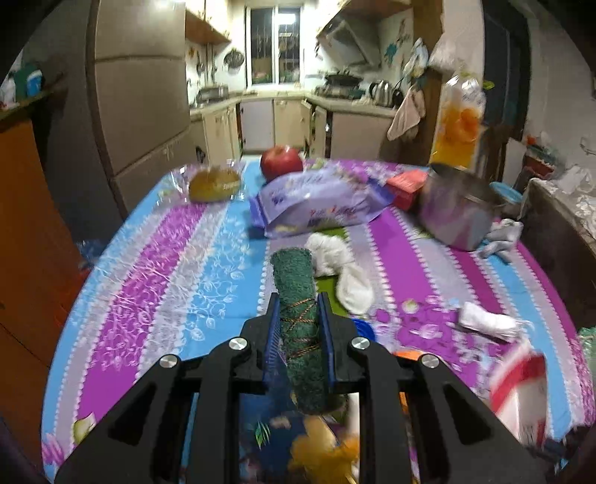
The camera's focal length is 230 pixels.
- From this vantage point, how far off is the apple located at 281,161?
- 36.2 cm
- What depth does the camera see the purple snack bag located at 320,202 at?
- 27.1 cm
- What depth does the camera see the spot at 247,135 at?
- 250.4 cm
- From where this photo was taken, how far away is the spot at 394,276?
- 24.2 cm
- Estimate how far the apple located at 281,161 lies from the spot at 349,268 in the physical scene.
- 22.5 cm
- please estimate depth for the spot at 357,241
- 28.8 cm
